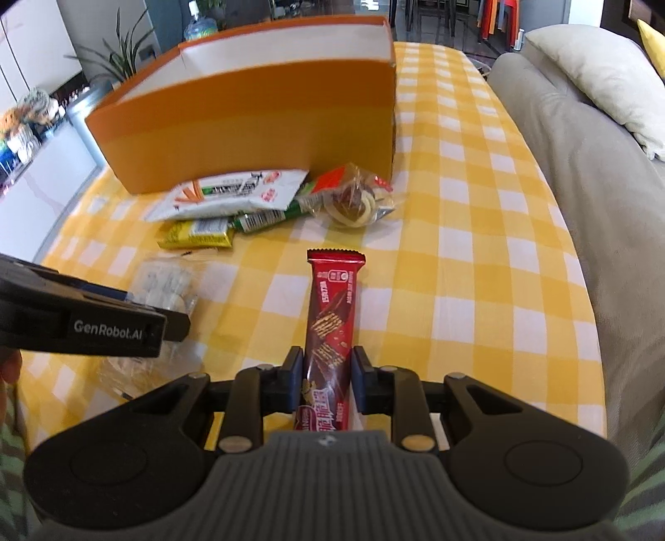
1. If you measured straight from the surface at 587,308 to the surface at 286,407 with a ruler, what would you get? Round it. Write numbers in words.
nine inches
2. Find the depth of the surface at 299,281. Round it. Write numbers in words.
eight inches
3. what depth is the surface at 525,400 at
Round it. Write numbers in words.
six inches
